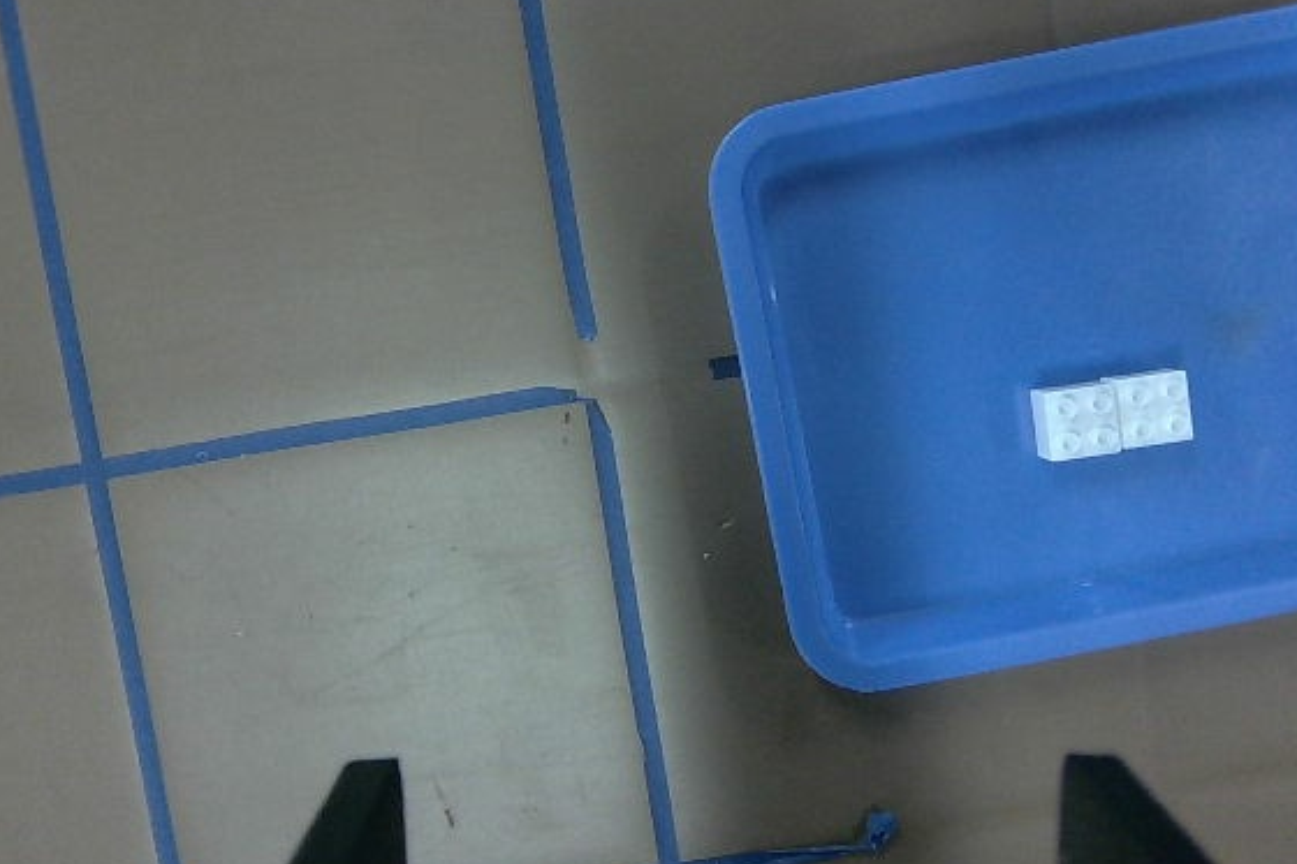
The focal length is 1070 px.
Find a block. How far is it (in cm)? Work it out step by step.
Pixel: (1078, 425)
Endpoints: (1036, 426), (1116, 417)
Size in the image = √((1116 - 1036)² + (426 - 417)²) = 81 px
True size ≈ 3.6 cm
Distance = focal length × true size / size in the image = 1070 × 3.6 / 81 = 47.6 cm
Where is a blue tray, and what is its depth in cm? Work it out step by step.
Pixel: (950, 244)
Endpoints: (1041, 56), (1150, 636)
Size in the image = √((1150 - 1041)² + (636 - 56)²) = 590 px
True size ≈ 26.6 cm
Distance = focal length × true size / size in the image = 1070 × 26.6 / 590 = 48.2 cm
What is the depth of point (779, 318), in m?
0.507
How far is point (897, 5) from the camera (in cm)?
50.1
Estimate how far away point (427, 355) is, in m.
0.511
